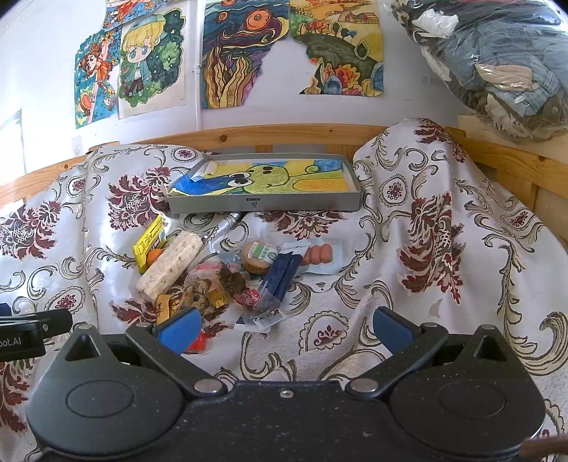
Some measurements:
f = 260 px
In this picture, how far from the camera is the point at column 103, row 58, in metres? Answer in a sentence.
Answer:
The camera sees the point at column 103, row 58 at a depth of 0.633 m.
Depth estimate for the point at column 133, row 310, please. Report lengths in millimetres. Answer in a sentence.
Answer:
The point at column 133, row 310 sits 284 mm from the camera.
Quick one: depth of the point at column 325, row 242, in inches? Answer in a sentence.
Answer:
In camera coordinates, the point at column 325, row 242 has a depth of 15.6 in.
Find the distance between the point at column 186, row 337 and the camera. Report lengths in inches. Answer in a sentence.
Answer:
Seen from the camera, the point at column 186, row 337 lies at a depth of 4.2 in.
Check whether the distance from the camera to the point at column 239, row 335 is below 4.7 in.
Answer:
nope
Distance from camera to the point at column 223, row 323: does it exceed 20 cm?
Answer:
yep
